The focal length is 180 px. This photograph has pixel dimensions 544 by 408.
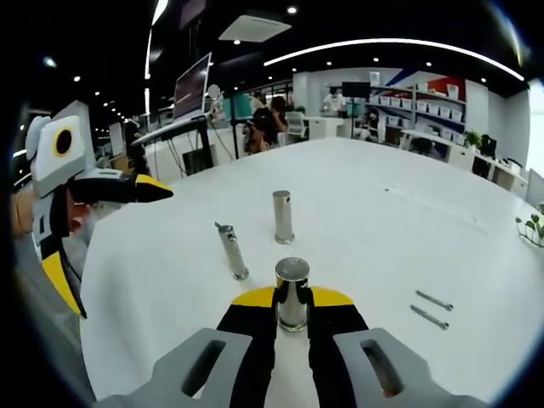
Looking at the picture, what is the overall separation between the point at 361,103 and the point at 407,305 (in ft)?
18.441

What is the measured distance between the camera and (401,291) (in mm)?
141

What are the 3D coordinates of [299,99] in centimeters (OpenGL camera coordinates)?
(53.7, 361.0, -526.7)

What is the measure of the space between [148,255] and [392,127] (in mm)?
5471

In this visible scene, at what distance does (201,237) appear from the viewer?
9.53 inches

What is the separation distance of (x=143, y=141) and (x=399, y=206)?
663mm

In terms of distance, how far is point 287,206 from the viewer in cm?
20.2

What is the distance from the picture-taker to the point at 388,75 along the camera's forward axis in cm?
347.4

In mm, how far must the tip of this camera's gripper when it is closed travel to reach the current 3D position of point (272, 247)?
96

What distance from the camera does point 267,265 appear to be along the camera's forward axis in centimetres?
19.4

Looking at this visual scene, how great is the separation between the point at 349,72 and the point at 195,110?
5.769 meters

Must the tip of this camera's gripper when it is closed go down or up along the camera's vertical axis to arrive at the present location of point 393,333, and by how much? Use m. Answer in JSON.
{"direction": "down", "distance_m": 0.047}

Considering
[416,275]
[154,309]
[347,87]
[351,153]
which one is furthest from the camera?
[347,87]

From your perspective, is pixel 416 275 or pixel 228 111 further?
pixel 228 111

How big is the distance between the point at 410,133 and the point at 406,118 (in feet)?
7.294

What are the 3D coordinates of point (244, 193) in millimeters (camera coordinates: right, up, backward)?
(-80, 29, -362)

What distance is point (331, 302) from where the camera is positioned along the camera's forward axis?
0.083 meters

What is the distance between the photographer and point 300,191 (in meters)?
0.353

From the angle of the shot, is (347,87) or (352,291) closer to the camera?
(352,291)

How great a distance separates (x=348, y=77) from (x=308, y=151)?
5584mm

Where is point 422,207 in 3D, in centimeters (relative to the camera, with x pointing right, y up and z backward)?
(26.6, -0.1, -27.2)

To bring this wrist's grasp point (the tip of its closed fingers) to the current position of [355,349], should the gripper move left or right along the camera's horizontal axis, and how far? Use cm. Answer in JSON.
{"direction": "right", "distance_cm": 2.0}

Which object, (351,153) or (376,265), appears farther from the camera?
(351,153)

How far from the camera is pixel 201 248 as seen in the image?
222 mm

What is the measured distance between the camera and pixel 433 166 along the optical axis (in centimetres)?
52.0

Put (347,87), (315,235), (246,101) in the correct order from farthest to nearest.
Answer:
(347,87) → (246,101) → (315,235)

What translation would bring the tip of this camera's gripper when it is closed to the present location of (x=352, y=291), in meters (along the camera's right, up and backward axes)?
(0.063, -0.020, -0.029)
